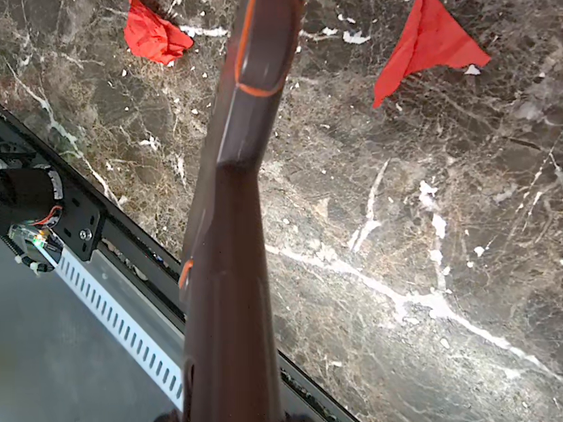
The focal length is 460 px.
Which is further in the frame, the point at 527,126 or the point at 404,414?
the point at 404,414

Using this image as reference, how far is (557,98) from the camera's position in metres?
0.29

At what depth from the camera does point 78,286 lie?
542mm

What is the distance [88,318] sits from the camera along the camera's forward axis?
1.766ft

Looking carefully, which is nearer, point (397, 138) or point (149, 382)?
point (397, 138)

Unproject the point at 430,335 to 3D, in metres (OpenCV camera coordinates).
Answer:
(0.102, 0.082, 0.347)

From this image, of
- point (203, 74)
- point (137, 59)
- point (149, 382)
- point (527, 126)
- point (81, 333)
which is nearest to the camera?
point (527, 126)

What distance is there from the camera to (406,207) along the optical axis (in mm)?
345

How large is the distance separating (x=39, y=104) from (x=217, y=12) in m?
0.30

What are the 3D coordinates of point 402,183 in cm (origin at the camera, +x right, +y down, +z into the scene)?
(8.5, -1.9, 34.4)

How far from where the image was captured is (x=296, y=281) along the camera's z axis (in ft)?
1.30

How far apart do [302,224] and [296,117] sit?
3.27 inches

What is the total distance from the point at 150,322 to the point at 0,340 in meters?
0.34

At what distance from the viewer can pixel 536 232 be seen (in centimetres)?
30.9

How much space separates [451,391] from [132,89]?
1.269 feet

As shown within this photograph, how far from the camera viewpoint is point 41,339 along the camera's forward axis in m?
0.60

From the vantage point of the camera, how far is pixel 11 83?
1.918 feet

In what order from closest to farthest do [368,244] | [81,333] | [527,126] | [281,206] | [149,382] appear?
[527,126], [368,244], [281,206], [149,382], [81,333]

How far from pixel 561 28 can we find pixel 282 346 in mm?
296

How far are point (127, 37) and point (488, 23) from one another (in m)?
0.34

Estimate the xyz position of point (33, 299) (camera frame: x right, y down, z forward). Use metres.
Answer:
(-0.340, 0.113, 0.596)

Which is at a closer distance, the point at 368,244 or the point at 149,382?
the point at 368,244

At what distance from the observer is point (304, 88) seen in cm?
37.3
